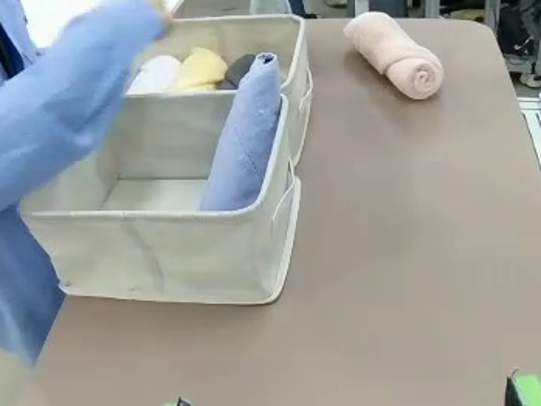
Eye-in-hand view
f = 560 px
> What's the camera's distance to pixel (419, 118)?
0.835m.
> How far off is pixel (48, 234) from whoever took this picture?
0.581m.
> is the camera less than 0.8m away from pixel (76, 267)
Yep.
